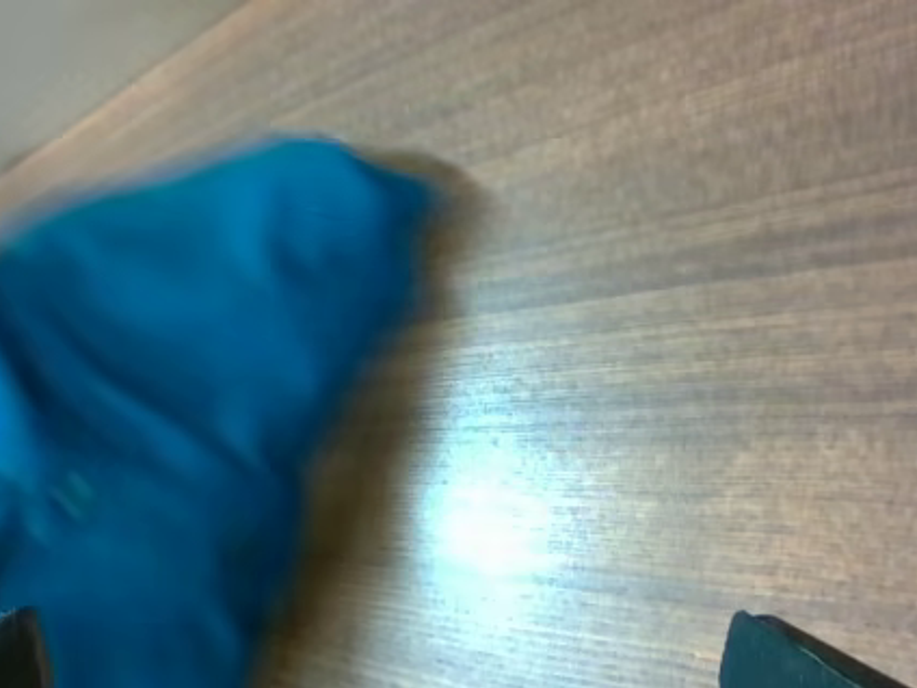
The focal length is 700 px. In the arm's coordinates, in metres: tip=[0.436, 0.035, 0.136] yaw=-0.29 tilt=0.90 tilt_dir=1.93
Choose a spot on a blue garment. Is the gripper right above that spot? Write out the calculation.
Blue garment: at (117, 368)
Where the gripper would land: (701, 600)
Error right in the picture ≈ -0.189 m
Error up in the picture ≈ 0.084 m
Picture right, in the arm's axes = (cos(yaw), sin(yaw)) = (cos(-0.29), sin(-0.29)) = (0.958, -0.286)
Picture up, in the arm's axes = (-sin(yaw), cos(yaw)) = (0.286, 0.958)
Move = error right * picture right + error up * picture up = -0.189 * (0.958, -0.286) + 0.084 * (0.286, 0.958) = (-0.157, 0.135) m
Goal = tip + move = (0.436, 0.035) + (-0.157, 0.135) = (0.279, 0.170) m
Length of the move = sqrt((-0.157)^2 + 0.135^2) = 0.207 m
Lined up (within 0.02 m)? 0.207 >= 0.02, so no
